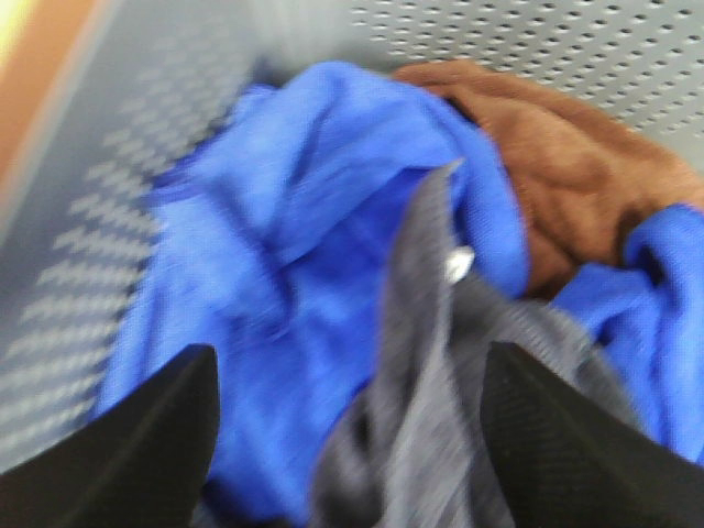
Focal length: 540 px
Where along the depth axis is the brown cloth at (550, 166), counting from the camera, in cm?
25.5 cm
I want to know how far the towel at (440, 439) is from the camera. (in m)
0.167 m
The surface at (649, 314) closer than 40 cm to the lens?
Yes
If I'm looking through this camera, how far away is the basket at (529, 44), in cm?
23.3 cm
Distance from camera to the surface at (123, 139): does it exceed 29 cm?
No
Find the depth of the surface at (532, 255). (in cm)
23.7 cm
